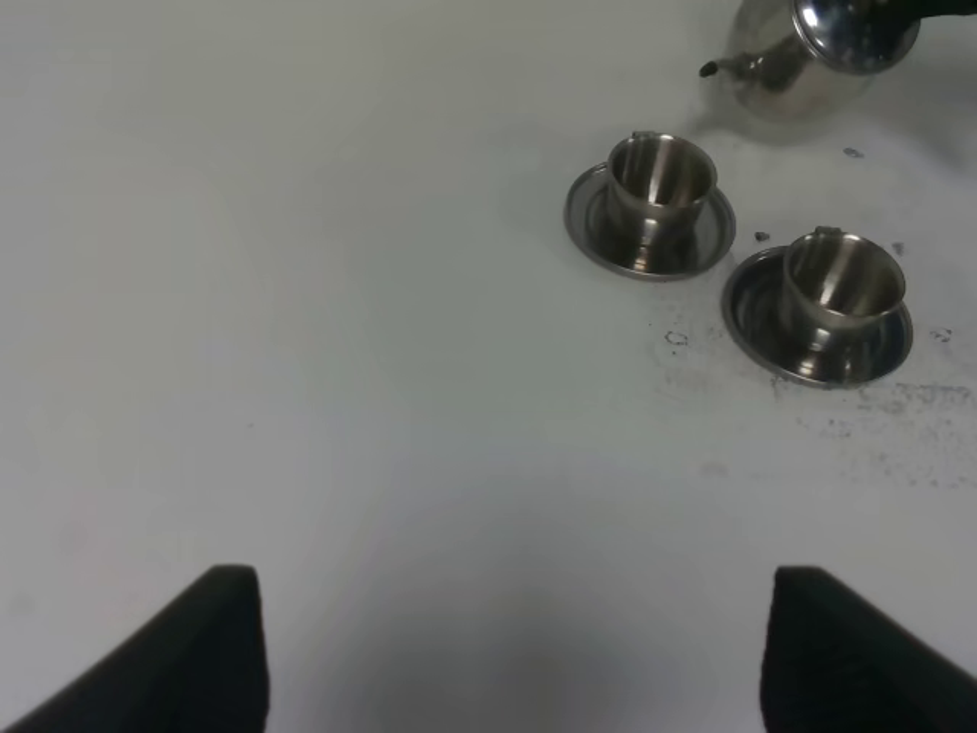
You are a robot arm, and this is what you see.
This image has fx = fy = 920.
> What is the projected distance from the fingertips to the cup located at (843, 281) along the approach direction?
13.6 in.
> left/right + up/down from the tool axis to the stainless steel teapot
6.0 in right; 1.5 in up.
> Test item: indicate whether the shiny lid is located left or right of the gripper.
Right.
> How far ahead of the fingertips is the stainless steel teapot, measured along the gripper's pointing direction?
15.3 in.
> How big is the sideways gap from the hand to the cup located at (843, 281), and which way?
6.8 in right.
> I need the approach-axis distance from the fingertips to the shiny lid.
15.1 in.
